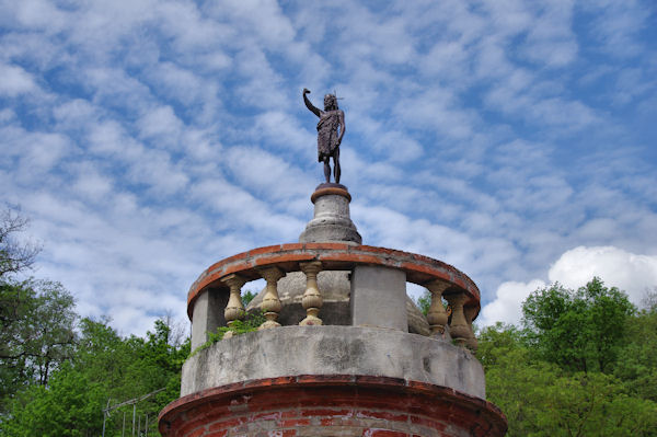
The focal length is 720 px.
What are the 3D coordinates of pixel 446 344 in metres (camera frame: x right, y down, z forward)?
(1.25, 1.34, 7.68)

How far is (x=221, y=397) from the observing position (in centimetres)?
725

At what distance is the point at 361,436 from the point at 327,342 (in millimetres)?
956

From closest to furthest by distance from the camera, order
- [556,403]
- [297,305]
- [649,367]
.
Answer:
[297,305]
[556,403]
[649,367]

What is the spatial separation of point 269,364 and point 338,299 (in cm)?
128

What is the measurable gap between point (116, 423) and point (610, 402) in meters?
16.2

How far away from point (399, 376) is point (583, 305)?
29764 millimetres

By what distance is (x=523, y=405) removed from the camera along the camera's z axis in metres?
23.7

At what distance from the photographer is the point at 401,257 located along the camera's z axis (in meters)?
7.81

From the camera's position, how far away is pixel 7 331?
109 feet

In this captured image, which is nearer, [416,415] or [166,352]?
[416,415]

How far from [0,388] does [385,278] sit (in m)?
28.2

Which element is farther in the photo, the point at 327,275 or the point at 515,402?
the point at 515,402

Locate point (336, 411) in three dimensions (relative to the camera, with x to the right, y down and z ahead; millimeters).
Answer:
(80, 1866, 6980)

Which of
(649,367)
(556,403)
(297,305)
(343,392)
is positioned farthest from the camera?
(649,367)

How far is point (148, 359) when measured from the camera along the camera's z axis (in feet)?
102

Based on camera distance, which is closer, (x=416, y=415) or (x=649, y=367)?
(x=416, y=415)

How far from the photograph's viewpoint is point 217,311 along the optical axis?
27.7ft

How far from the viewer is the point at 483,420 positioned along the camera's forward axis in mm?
7812

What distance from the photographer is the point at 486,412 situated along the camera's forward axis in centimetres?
773

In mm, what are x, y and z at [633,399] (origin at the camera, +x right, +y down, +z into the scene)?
(9909, 5871, 23422)

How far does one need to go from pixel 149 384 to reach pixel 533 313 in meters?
18.8

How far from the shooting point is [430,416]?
7246mm
